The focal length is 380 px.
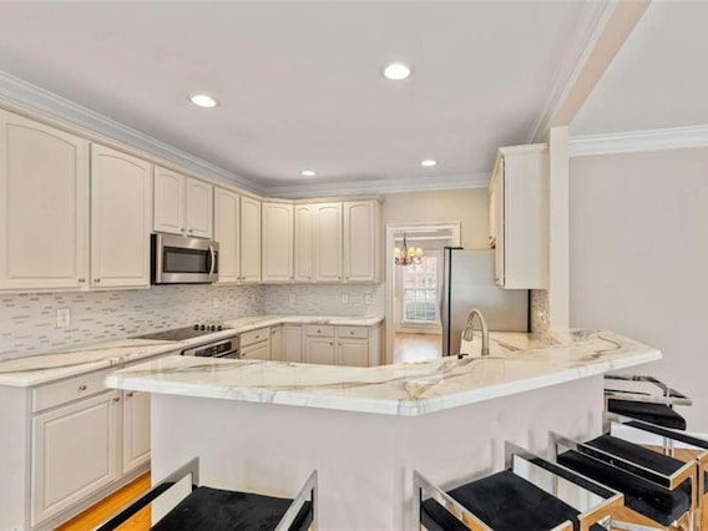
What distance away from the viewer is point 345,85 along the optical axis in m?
2.28

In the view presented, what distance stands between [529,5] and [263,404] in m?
1.92

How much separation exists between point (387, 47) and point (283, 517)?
2.00m

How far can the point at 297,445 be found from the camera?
134 centimetres

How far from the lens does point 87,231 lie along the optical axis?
249 centimetres

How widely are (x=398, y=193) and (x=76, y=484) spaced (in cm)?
387

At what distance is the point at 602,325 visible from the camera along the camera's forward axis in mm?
3061

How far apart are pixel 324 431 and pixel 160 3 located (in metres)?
1.84

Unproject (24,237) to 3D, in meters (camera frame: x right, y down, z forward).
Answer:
(-1.82, -0.15, 2.14)

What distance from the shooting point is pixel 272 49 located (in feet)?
6.30

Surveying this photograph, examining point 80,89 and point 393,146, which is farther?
point 393,146

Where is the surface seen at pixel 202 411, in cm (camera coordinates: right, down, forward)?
(-56, 55, 143)

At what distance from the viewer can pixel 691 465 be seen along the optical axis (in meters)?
1.38

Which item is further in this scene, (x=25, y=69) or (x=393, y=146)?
(x=393, y=146)

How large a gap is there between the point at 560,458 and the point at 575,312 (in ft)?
6.35

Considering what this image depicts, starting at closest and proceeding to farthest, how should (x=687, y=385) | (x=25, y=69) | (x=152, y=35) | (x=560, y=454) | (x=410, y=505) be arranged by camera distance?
(x=410, y=505)
(x=560, y=454)
(x=152, y=35)
(x=25, y=69)
(x=687, y=385)

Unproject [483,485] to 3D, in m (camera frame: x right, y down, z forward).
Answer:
(0.44, 0.74, 1.26)

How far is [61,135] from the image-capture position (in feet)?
7.65

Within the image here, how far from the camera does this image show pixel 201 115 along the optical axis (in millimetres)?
2754

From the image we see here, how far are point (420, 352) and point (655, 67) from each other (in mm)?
5932

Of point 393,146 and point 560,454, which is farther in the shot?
point 393,146

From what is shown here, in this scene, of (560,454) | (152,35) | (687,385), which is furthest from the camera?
(687,385)

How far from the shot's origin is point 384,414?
1.19 m
